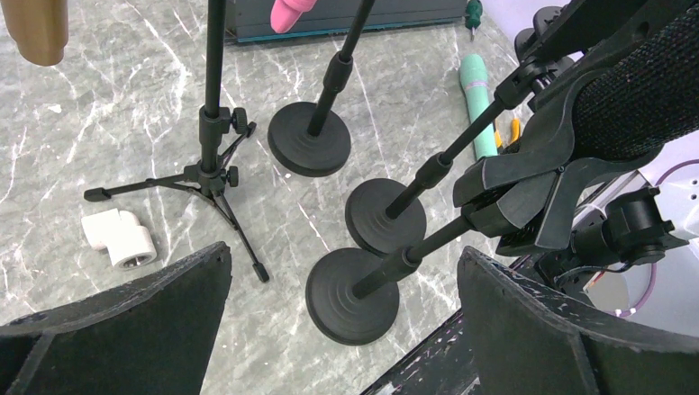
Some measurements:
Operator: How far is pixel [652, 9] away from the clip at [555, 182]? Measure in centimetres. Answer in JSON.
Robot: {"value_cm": 11.0}
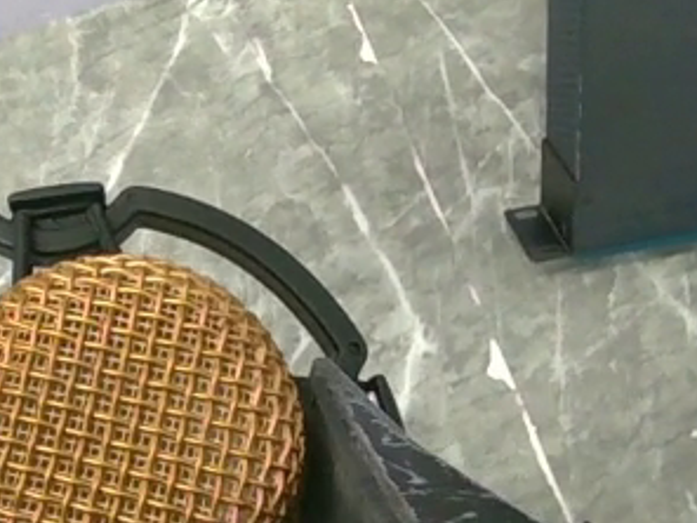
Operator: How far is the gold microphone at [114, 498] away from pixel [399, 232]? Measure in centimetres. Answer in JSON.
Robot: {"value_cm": 44.1}
